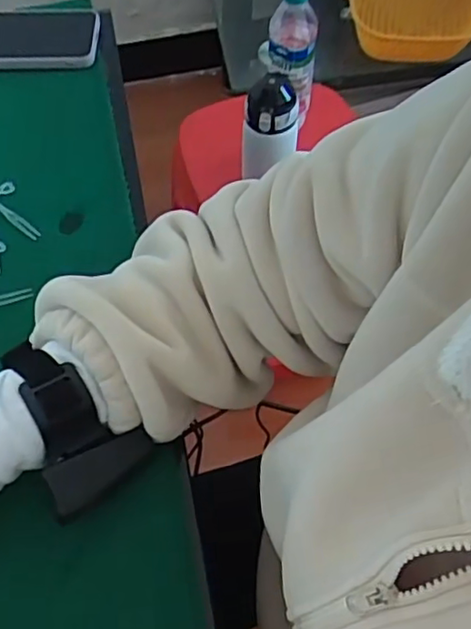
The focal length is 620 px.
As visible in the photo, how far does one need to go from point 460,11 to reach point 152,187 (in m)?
0.740

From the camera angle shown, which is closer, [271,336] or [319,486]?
[319,486]

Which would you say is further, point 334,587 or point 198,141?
point 198,141

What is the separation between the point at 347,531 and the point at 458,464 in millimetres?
66

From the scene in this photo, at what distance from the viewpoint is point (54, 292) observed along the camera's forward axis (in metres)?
0.391

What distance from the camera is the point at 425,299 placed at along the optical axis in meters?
0.281

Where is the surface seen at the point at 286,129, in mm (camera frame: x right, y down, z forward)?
(65, -235, 813)

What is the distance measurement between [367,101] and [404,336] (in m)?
1.173

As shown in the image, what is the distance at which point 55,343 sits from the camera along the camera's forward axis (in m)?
0.378

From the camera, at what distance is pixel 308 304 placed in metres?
0.358

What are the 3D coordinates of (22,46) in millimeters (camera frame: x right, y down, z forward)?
(-199, -249, 587)

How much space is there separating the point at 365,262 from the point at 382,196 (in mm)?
33

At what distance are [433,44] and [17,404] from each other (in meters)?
0.951

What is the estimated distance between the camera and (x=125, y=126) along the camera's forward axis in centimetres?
55.4

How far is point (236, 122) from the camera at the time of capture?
3.174 feet

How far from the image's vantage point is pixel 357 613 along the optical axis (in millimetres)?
279

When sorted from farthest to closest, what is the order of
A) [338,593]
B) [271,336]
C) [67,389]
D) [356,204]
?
[271,336], [67,389], [356,204], [338,593]

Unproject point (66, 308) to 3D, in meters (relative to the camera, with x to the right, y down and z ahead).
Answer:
(-0.103, -0.004, 0.378)

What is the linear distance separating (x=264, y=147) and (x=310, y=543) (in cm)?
60.7

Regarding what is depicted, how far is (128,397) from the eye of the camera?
0.370 metres

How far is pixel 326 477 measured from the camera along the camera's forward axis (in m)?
0.303

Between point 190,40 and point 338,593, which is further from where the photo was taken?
point 190,40

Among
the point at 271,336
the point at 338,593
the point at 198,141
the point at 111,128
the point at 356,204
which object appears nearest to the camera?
the point at 338,593
